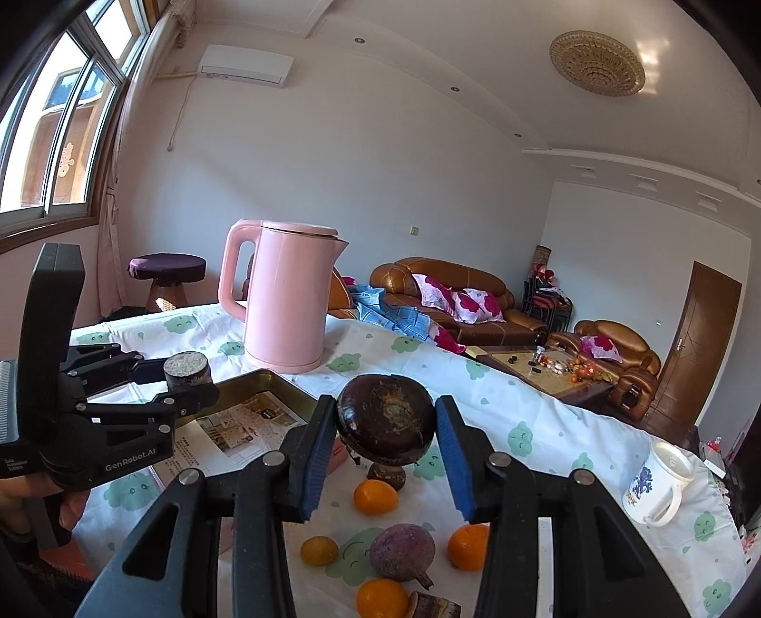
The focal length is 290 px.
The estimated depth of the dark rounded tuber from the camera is 4 in.
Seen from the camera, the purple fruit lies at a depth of 6 in.
